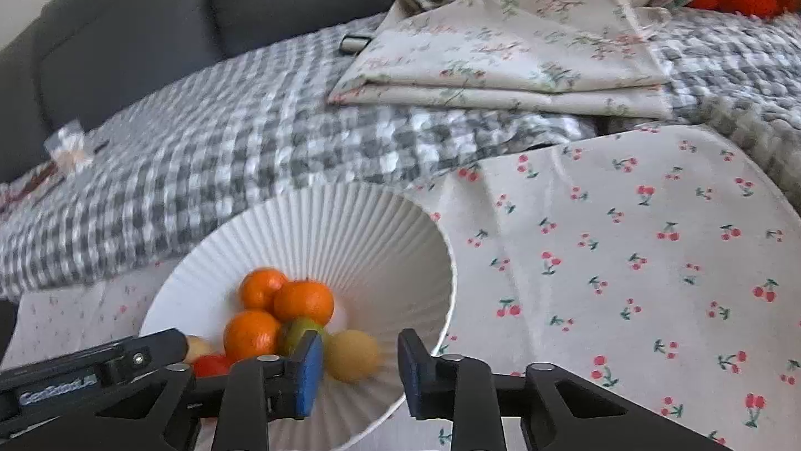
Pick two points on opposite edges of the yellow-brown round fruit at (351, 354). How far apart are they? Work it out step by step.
Real span ≈ 2.7 cm
Edges: (351, 329), (353, 381)
Span in pixels = √((353 - 351)² + (381 - 329)²) = 52 px
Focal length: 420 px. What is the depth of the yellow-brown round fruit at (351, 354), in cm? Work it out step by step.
Distance = focal length × real span / span in pixels = 420 × 2.7 / 52 = 21.8 cm
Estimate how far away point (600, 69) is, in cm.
28.4
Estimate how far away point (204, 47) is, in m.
0.763
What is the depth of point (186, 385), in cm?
7.9
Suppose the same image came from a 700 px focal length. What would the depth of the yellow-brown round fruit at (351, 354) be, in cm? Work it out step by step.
Distance = focal length × real span / span in pixels = 700 × 2.7 / 52 = 36.3 cm
